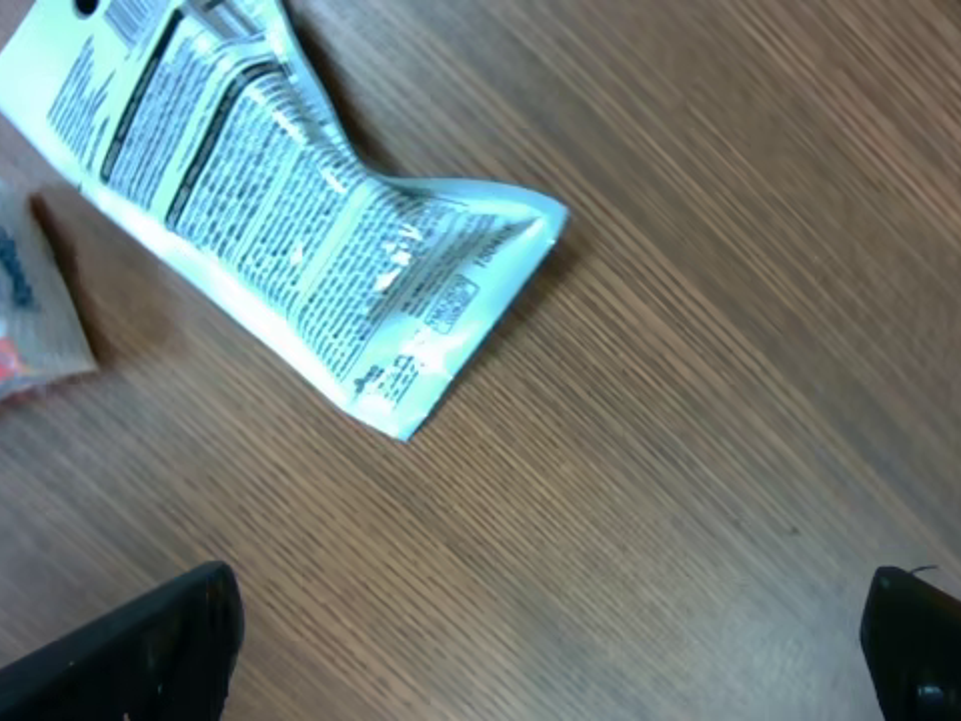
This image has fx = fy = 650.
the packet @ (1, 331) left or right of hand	left
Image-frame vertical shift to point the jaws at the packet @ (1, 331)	up
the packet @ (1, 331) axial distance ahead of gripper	68 mm
